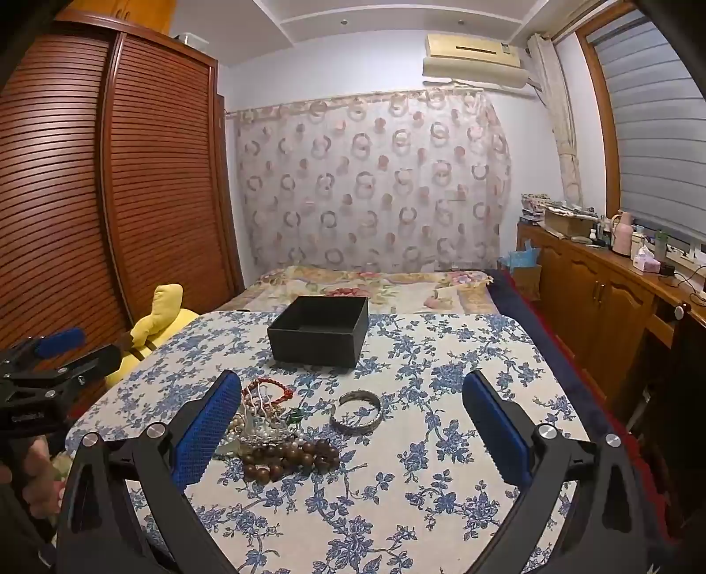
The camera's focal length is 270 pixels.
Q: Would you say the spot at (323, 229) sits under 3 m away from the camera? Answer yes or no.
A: Yes
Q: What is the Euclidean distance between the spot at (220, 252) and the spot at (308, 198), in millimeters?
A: Just about 1043 mm.
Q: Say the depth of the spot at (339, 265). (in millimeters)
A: The camera is 2322 mm from the spot at (339, 265).
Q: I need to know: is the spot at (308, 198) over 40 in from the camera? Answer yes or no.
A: Yes
